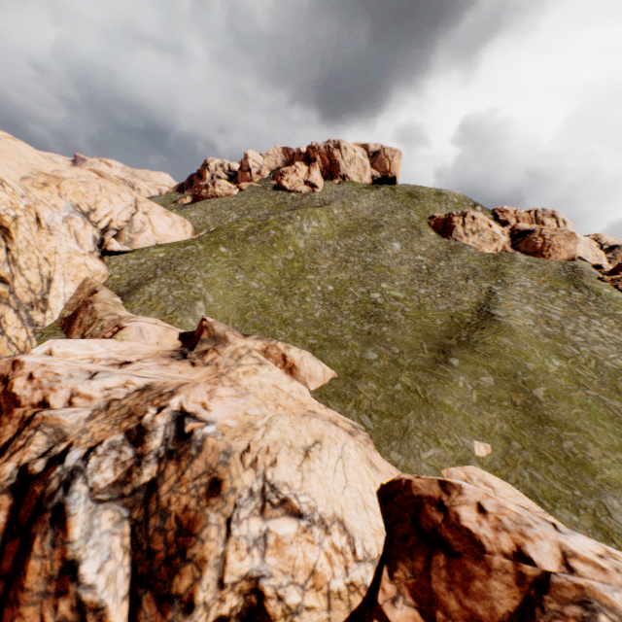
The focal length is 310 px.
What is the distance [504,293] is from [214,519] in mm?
39757

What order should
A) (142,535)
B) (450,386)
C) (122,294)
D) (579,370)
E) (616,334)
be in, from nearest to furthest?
(142,535), (450,386), (579,370), (122,294), (616,334)

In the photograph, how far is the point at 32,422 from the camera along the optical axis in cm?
1118

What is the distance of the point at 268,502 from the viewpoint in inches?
364

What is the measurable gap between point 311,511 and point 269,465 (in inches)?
74.3

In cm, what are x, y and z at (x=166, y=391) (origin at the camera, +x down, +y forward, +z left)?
(312, 1209, 561)

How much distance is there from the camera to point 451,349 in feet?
88.0

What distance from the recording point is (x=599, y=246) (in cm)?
7162

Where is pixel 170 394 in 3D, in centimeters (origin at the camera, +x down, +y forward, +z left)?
(315, 1180, 533)

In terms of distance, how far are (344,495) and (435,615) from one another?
3693 mm

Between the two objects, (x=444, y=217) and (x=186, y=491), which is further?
(x=444, y=217)

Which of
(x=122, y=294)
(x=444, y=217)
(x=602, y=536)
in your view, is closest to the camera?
(x=602, y=536)

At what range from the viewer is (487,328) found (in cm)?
2925

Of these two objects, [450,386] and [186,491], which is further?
[450,386]

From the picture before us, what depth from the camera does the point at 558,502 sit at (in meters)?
14.8

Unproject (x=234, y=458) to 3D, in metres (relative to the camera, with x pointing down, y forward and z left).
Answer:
(4.52, 9.54, 2.34)

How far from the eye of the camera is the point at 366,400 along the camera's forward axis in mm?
20859

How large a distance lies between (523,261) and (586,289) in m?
10.2

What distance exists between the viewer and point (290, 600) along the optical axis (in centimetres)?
853

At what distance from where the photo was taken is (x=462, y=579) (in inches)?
344

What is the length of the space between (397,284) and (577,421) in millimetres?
24041

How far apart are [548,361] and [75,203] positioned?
1875 inches

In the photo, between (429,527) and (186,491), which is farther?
(429,527)
